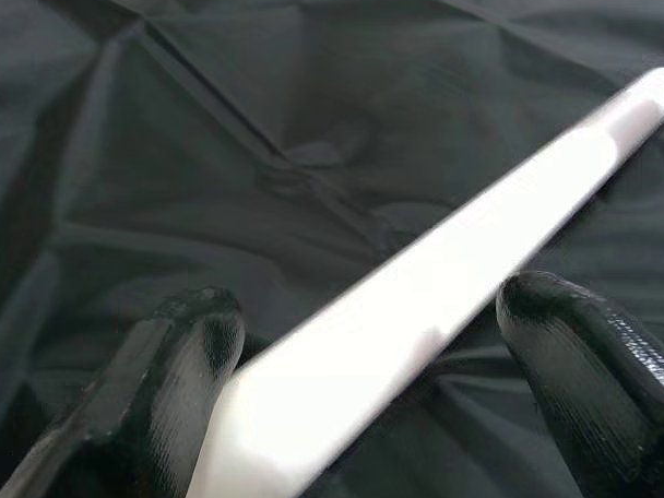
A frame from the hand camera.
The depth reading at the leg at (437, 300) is 135 mm.
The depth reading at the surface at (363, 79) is 215 mm.
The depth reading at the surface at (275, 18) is 227 mm.
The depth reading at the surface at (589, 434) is 71 mm.
